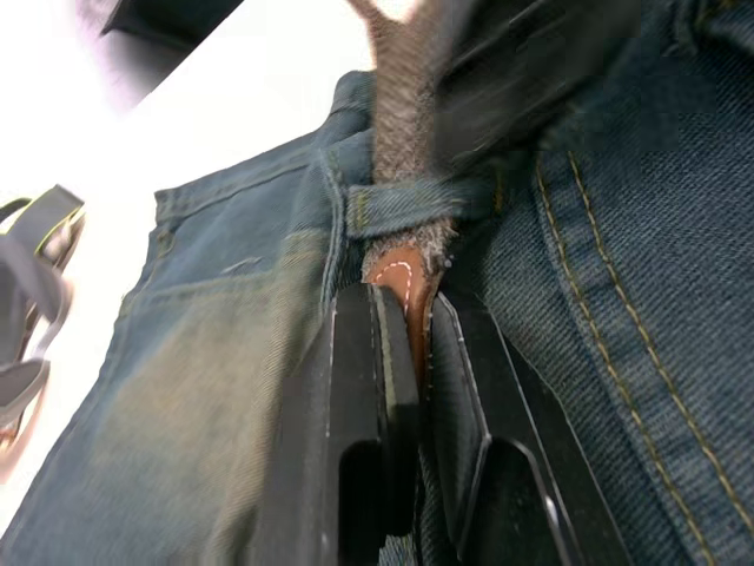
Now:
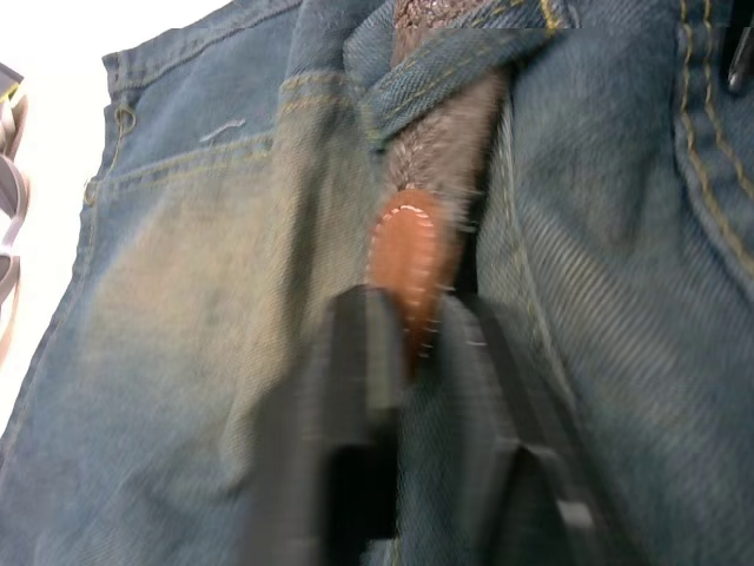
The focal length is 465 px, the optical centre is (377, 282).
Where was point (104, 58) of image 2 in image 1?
[156, 192]
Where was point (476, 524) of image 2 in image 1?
on the gripper
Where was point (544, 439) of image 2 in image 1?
on the gripper
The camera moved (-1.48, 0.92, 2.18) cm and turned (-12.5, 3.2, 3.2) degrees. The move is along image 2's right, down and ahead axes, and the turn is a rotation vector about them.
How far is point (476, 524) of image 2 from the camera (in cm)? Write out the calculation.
Same point in image 1: it moves with the camera, so can't triangulate
Depth by eye ~ 6.2 cm
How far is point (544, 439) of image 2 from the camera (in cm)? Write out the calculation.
Same point in image 1: it moves with the camera, so can't triangulate
Depth by eye ~ 5.8 cm
